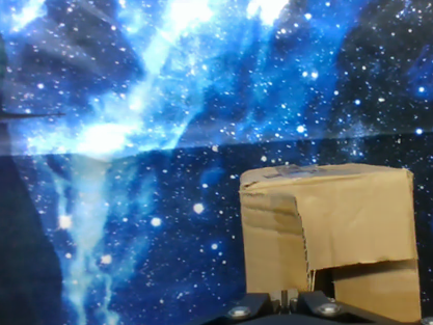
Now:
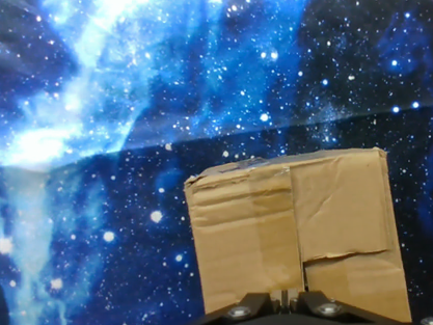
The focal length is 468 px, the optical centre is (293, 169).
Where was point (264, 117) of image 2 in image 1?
[300, 129]
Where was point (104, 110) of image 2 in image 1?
[162, 112]
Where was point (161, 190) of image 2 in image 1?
[205, 185]
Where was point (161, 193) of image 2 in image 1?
[204, 188]
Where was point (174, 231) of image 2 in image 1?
[213, 222]
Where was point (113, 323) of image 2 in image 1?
[152, 298]
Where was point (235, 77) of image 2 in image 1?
[278, 91]
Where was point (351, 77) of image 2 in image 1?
[381, 99]
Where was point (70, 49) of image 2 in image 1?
[138, 56]
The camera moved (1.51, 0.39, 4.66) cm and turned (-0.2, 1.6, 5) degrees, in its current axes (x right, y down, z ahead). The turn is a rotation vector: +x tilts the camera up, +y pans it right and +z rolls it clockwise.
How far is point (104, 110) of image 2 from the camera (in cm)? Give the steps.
Match in image 1: (162, 112)
Lens distortion: small
Without the rotation = (162, 112) rotated by (0.2, -1.6, -5) degrees = (143, 122)
Disparity in x = 143 - 104 = 39 px
Pixels from centre = 143 - 293 = -150 px
Depth = (focal length × move right - pixels from centre × move ahead) / disparity = (468 × 1.51 - (-150) × 4.66) / 39 = (706.68 - (-699)) / 39 = 1405.68 / 39 = 36.0 cm
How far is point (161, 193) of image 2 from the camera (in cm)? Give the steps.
Match in image 1: (204, 188)
Lens distortion: small
Without the rotation = (204, 188) rotated by (0.2, -1.6, -5) degrees = (192, 195)
Disparity in x = 192 - 161 = 31 px
Pixels from centre = 192 - 293 = -101 px
Depth = (focal length × move right - pixels from centre × move ahead) / disparity = (468 × 1.51 - (-101) × 4.66) / 31 = (706.68 - (-470.66)) / 31 = 1177.34 / 31 = 38.0 cm
